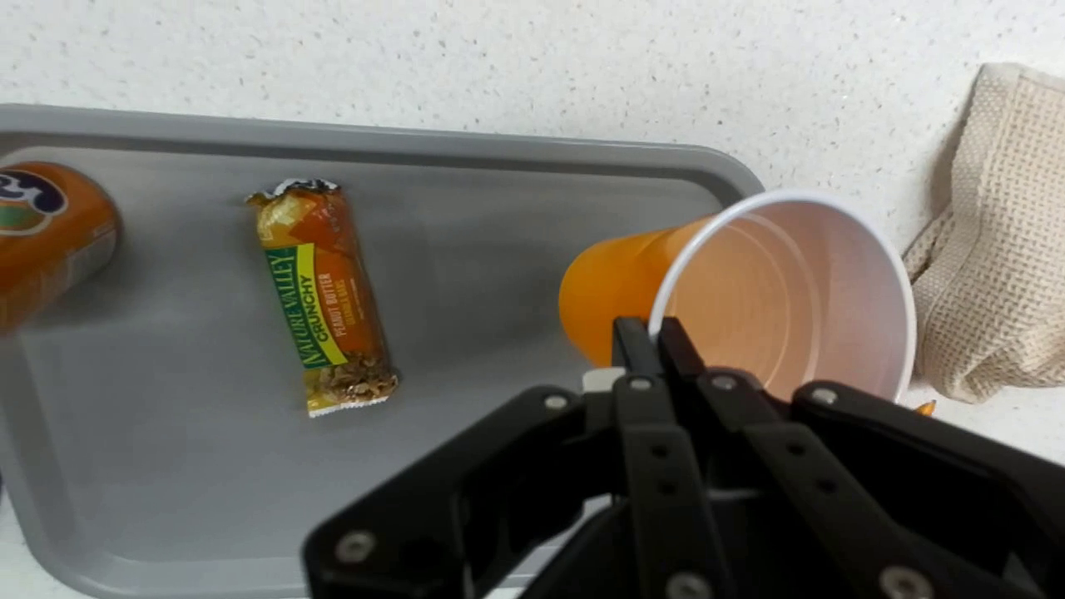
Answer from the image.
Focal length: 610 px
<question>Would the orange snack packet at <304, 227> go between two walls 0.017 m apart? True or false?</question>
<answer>false</answer>
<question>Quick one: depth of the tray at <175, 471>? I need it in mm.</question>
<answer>358 mm</answer>
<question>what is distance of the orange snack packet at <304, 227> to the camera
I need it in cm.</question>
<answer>28.8 cm</answer>
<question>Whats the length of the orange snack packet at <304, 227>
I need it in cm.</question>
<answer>12.2 cm</answer>
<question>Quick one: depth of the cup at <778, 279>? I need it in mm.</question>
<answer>211 mm</answer>
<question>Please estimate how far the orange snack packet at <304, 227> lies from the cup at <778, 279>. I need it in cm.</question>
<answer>20.9 cm</answer>
